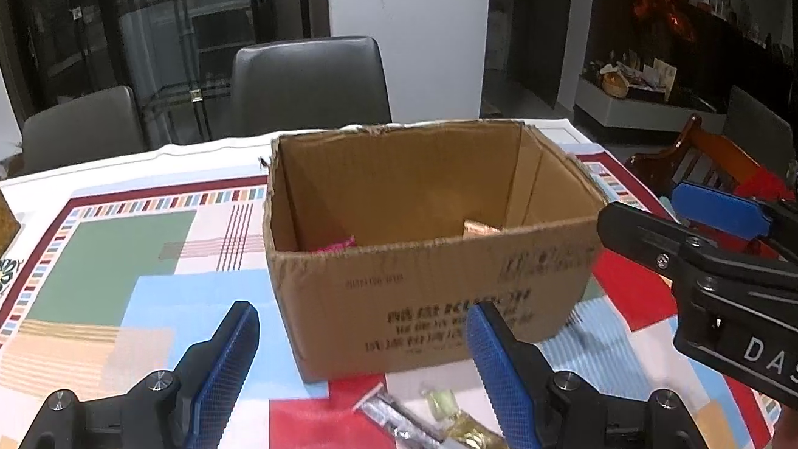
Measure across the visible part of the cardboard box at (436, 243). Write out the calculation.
Actual size ≈ 19.8 cm
Endpoints: (424, 126), (449, 361)
Apparent size = √((449 - 424)² + (361 - 126)²) = 236 px
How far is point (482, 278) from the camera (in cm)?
22.0
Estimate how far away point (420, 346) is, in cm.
26.1
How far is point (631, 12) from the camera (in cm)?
179.4
